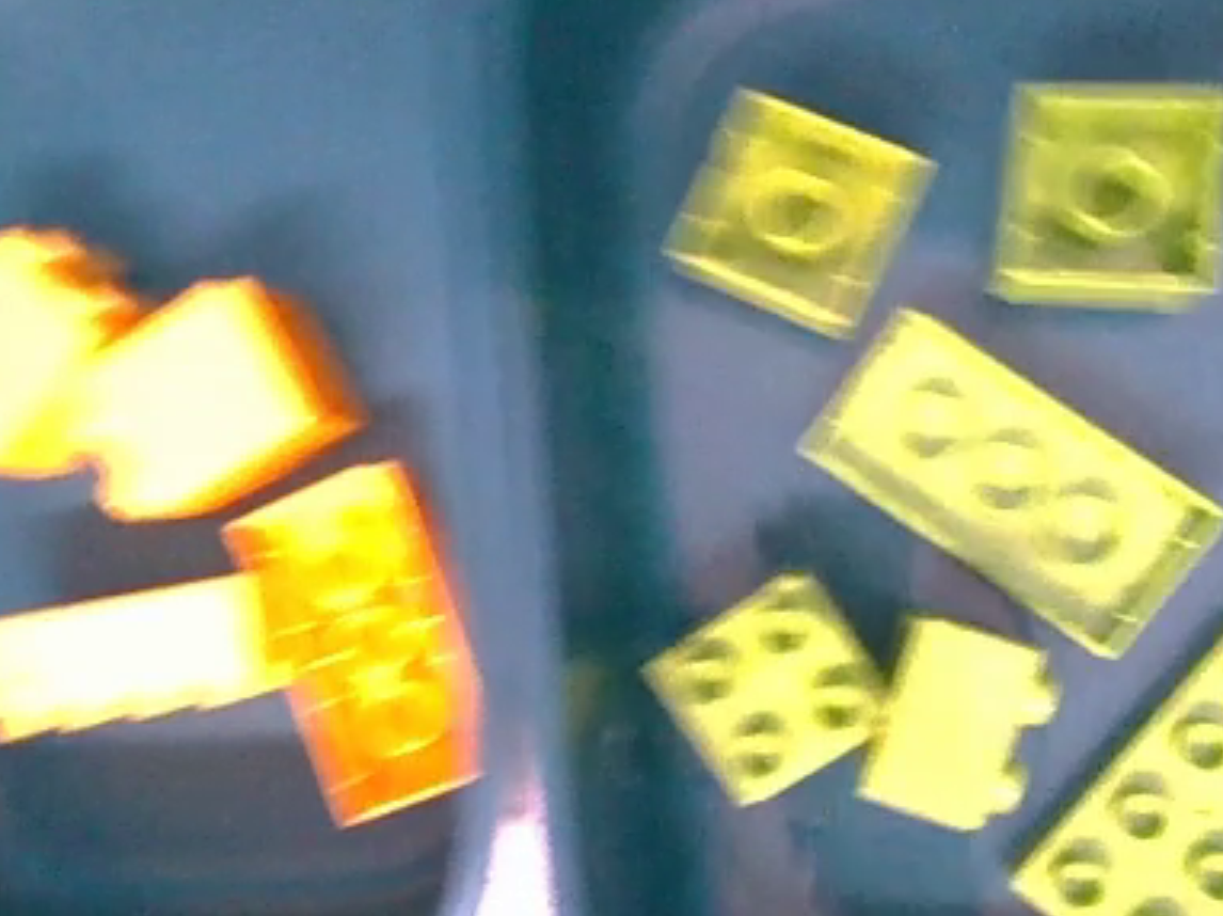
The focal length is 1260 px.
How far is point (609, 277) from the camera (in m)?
0.239
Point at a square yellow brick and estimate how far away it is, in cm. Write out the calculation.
Location: (801, 203)
Edges: (755, 305), (837, 124)
Apparent span = sqrt((837 - 755)^2 + (305 - 124)^2) = 199 px
Actual span: about 3.4 cm
Depth = focal length * actual span / apparent span = 1260 * 3.4 / 199 = 21.5 cm
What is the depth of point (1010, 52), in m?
0.227
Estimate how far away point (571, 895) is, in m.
0.195
